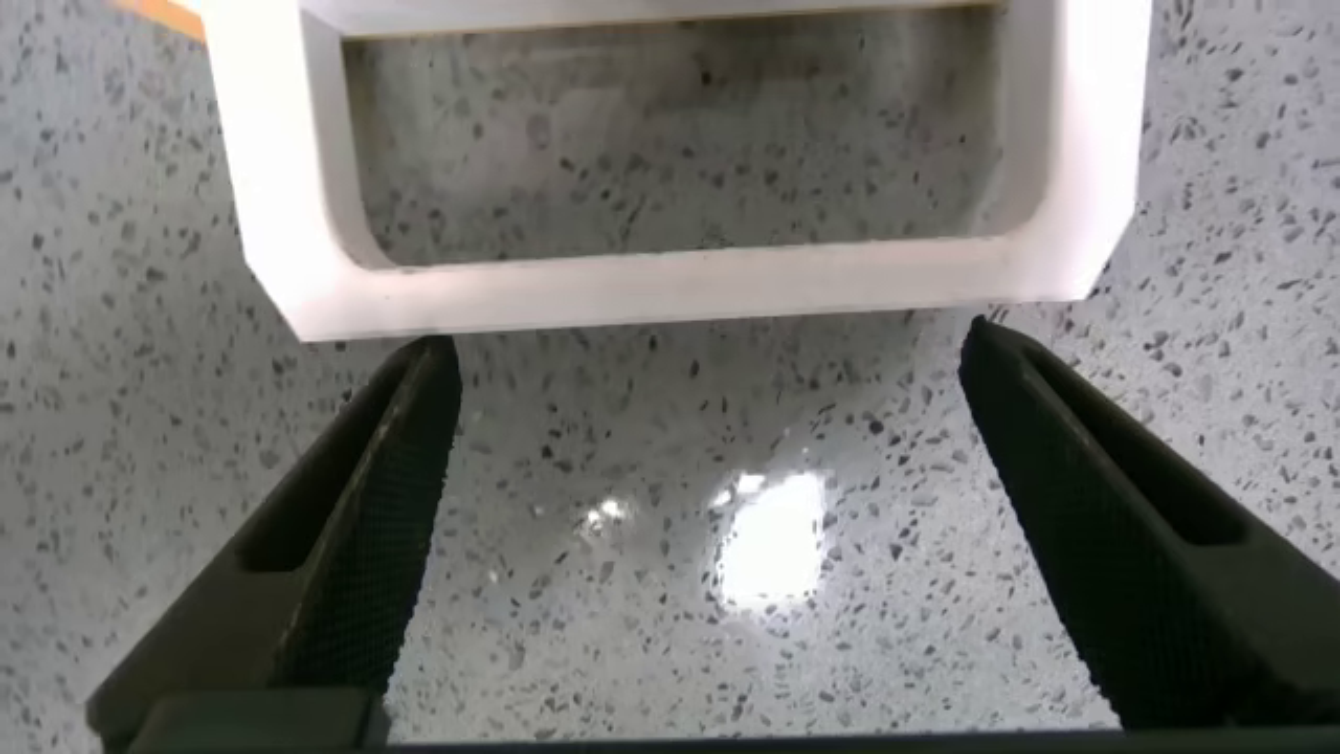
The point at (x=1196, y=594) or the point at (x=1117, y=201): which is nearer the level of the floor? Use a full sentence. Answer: The one that's lower is the point at (x=1117, y=201).
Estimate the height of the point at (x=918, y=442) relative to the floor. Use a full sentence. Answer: The point at (x=918, y=442) is 0.0 centimetres above the floor.
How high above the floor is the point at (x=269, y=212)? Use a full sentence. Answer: The point at (x=269, y=212) is 3.7 centimetres above the floor.
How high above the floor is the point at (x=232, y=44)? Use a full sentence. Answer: Measured up from the floor, the point at (x=232, y=44) is at 3.7 centimetres.
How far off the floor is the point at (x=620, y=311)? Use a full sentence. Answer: Relative to the floor, the height of the point at (x=620, y=311) is 3.5 centimetres.
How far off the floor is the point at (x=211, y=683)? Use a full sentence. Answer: Measured up from the floor, the point at (x=211, y=683) is at 9.9 centimetres.
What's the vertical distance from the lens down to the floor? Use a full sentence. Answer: The camera is 15.2 centimetres above the floor.
